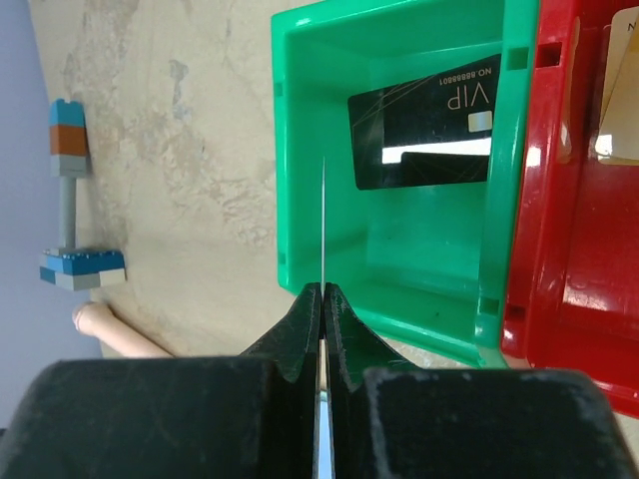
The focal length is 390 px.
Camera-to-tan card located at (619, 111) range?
I'd say 149 millimetres.
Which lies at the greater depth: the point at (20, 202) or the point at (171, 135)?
The point at (20, 202) is more distant.
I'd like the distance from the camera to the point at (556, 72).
Depth: 121 millimetres.
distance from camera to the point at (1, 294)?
Roughly 594 millimetres from the viewpoint.
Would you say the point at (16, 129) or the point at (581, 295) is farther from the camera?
the point at (16, 129)
